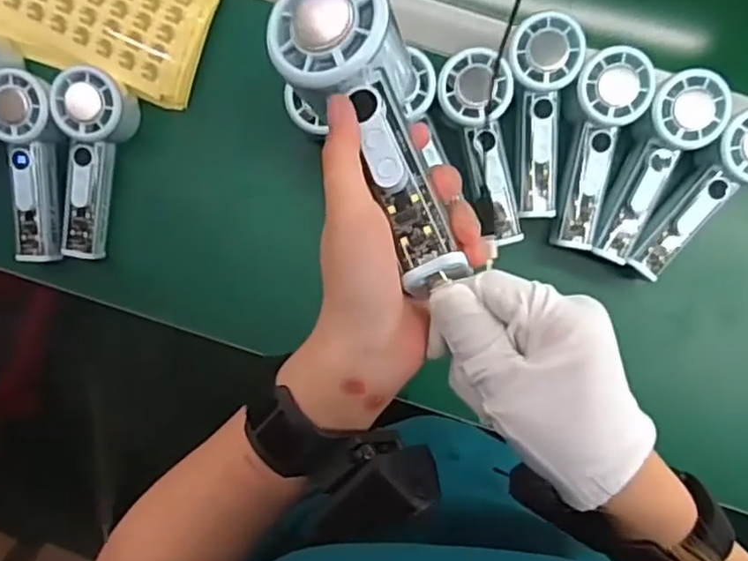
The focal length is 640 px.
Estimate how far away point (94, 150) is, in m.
0.515
